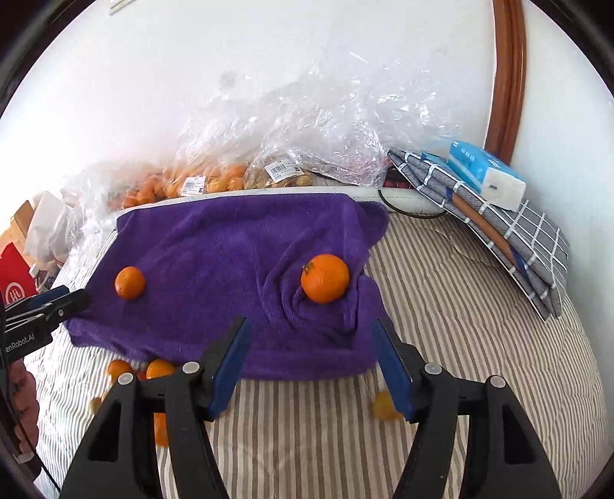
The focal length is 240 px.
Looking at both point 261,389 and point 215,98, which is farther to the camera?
point 215,98

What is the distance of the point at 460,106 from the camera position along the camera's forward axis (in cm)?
34.7

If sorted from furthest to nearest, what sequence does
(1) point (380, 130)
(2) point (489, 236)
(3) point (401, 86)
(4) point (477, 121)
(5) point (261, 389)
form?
(4) point (477, 121) > (3) point (401, 86) > (1) point (380, 130) > (2) point (489, 236) > (5) point (261, 389)

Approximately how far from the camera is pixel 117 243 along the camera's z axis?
252 millimetres

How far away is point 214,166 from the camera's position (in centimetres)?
36.1

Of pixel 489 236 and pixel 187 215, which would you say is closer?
pixel 489 236

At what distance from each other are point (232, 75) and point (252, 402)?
478mm

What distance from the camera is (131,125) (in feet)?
1.089

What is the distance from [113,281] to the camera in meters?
0.229

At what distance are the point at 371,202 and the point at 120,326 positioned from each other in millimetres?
334

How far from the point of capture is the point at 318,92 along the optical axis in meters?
0.293

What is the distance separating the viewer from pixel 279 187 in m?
0.317

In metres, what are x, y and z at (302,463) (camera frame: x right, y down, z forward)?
(-0.006, 0.144, 0.123)

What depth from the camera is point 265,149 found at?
1.125ft

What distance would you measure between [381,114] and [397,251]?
7.06 inches

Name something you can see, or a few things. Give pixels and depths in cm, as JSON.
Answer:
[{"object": "tissue pack", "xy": [486, 175], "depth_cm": 25.0}, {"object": "striped bedding", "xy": [461, 307], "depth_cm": 20.6}, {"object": "towel", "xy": [230, 246], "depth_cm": 27.0}]

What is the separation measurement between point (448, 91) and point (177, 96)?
53.8cm

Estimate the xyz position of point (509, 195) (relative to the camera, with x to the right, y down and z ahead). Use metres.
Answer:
(0.299, -0.099, 0.254)
